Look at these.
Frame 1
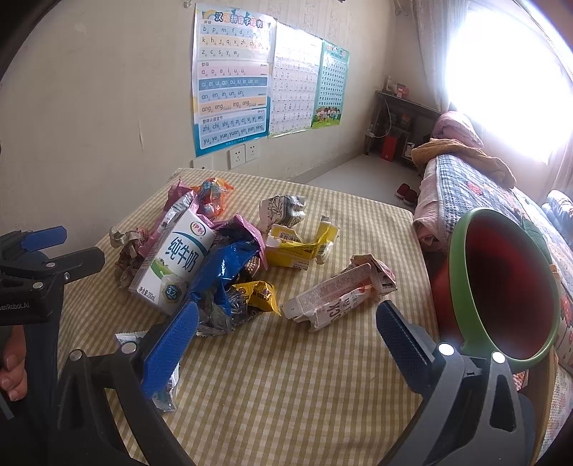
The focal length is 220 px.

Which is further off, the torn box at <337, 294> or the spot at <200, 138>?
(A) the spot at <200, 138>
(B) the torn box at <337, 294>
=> (A) the spot at <200, 138>
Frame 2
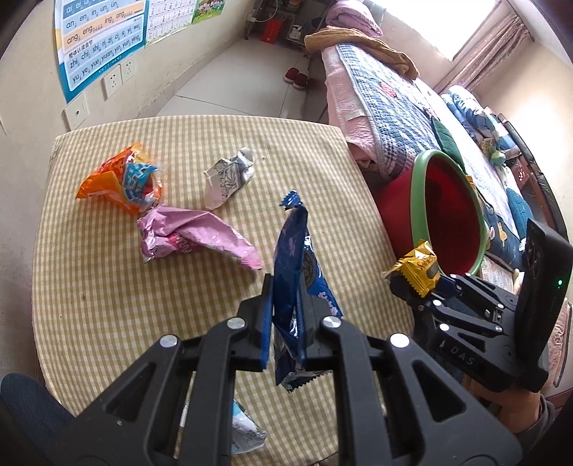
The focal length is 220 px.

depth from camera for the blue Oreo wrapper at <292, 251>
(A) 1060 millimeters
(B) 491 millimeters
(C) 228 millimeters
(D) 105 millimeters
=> (D) 105 millimeters
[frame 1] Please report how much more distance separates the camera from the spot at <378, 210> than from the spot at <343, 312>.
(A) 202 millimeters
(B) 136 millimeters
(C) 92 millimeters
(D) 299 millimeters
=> (A) 202 millimeters
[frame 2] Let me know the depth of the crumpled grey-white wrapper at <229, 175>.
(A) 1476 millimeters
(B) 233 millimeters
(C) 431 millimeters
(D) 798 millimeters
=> (B) 233 millimeters
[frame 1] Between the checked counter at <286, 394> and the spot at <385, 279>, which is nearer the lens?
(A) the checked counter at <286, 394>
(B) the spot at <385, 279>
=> (A) the checked counter at <286, 394>
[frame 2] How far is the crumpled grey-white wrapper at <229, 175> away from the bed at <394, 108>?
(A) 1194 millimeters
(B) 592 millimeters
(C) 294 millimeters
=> (B) 592 millimeters
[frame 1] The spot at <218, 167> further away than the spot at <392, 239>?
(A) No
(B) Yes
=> (B) Yes
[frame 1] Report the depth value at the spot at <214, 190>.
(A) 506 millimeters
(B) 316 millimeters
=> (B) 316 millimeters
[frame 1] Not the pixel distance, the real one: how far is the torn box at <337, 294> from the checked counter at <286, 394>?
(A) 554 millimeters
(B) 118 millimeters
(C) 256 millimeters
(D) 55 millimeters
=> (B) 118 millimeters
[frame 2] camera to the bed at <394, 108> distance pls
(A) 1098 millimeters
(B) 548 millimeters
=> (B) 548 millimeters
